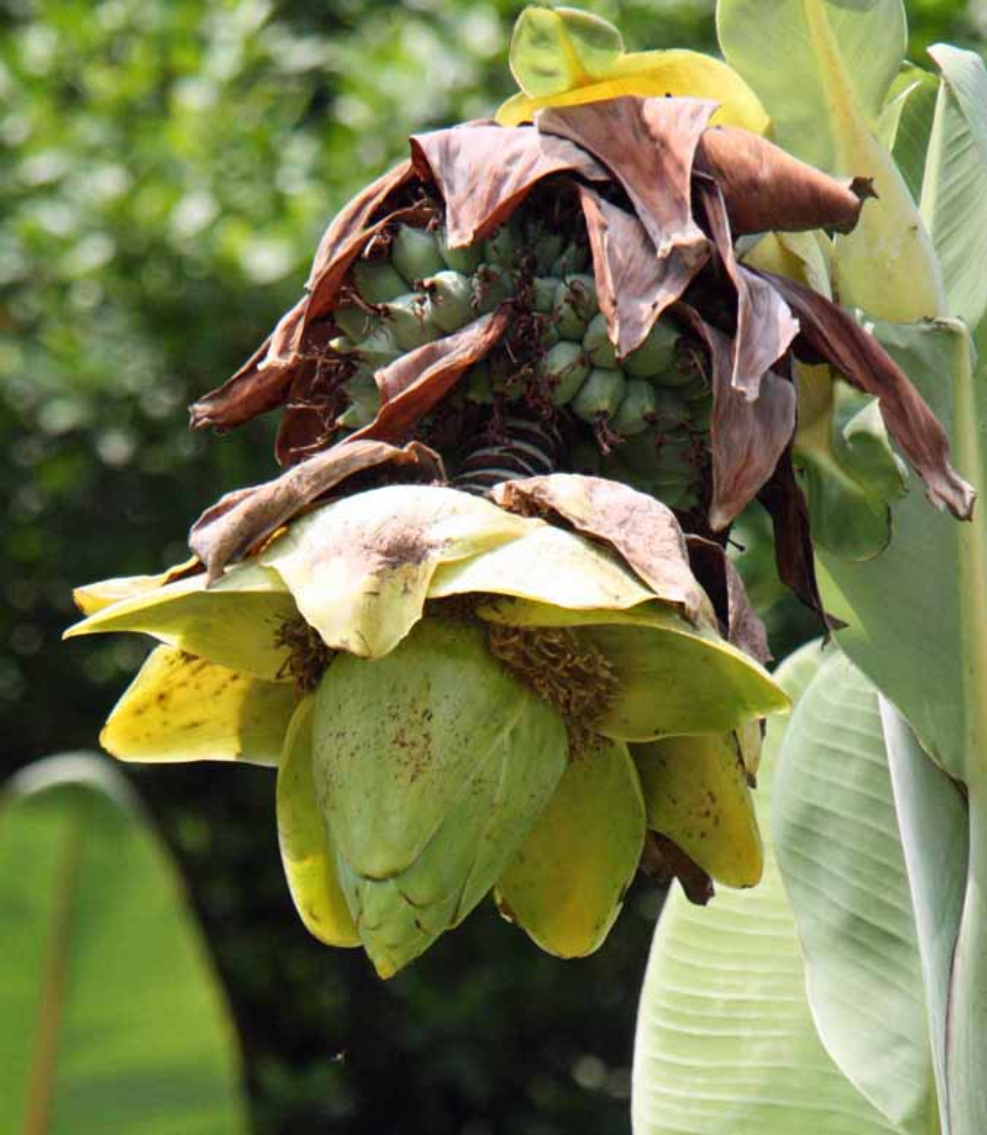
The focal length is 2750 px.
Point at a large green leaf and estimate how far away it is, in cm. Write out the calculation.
Position in the image: (738, 1011)
Opposite edges: (733, 1134), (799, 652)
Size in the image = √((799 - 733)² + (1134 - 652)²) = 486 px
True size ≈ 24.7 cm
Depth = focal length × true size / size in the image = 2750 × 24.7 / 486 = 139.8 cm
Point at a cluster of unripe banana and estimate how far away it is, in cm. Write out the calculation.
Position in the image: (552, 354)
Opposite edges: (356, 263), (707, 433)
Size in the image = √((707 - 356)² + (433 - 263)²) = 390 px
True size ≈ 14.9 cm
Depth = focal length × true size / size in the image = 2750 × 14.9 / 390 = 105.1 cm
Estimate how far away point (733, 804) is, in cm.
103.6
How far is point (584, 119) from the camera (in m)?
1.056
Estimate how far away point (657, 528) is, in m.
0.954
